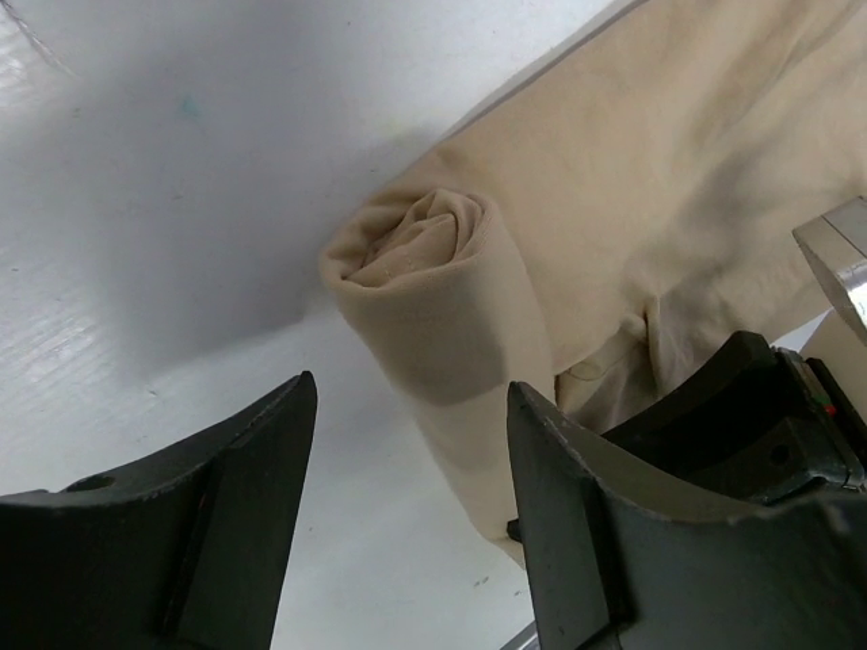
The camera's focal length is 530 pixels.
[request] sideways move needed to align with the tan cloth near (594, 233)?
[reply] 68 mm to the right
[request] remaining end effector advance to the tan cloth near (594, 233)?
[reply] ~78 mm
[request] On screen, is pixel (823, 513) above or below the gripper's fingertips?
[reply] below
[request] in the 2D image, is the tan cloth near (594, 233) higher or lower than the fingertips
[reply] higher
